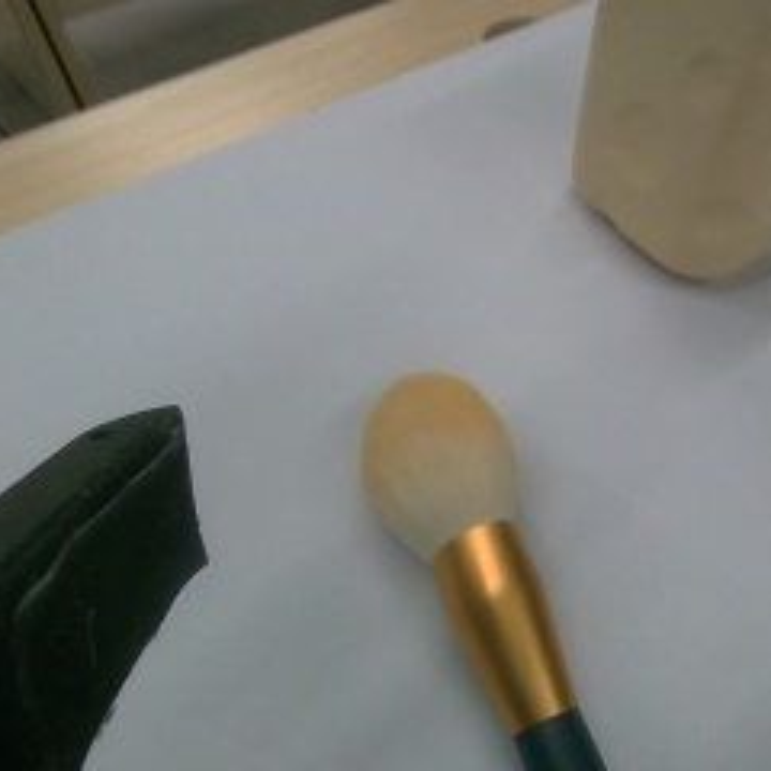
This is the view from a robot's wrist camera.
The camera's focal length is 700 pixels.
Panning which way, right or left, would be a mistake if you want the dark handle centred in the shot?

Left.

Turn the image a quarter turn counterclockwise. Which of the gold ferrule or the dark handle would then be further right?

The dark handle.

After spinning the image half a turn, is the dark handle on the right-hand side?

No.

